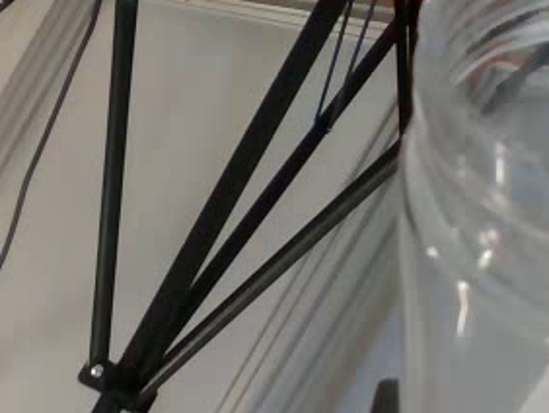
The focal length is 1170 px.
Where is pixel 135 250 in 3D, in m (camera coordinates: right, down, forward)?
(-0.222, 0.070, 1.904)

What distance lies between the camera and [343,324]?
1.162 metres

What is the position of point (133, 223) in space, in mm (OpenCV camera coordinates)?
(-232, 28, 1966)

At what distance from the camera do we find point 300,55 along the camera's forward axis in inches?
37.20

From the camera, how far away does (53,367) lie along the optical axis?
205.4 centimetres

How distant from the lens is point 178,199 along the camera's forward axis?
1.846 meters

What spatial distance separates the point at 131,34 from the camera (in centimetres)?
92.7

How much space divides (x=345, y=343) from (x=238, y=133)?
2.177 feet

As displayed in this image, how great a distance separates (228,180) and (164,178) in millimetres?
1011

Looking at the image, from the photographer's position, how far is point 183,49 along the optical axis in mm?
2127

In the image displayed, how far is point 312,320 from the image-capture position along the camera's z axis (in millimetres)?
1163

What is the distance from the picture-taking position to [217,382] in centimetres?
134.3

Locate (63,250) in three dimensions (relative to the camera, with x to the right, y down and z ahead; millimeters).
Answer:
(-400, 84, 2274)

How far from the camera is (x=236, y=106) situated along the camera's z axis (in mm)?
1817

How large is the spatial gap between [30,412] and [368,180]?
134.6 cm
